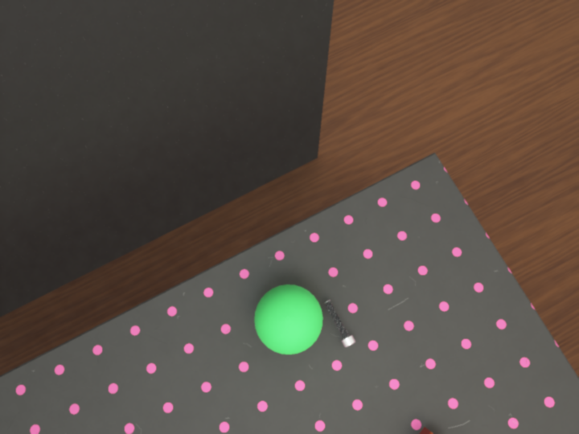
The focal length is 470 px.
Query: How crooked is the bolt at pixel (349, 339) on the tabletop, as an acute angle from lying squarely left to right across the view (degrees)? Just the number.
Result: 62
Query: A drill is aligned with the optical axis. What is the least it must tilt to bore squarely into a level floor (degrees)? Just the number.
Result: 14
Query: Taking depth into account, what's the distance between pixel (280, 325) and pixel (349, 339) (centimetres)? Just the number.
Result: 8.7
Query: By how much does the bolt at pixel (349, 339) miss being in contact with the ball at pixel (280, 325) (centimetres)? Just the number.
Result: 1.4
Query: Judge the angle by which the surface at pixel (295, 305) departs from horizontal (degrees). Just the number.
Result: 24
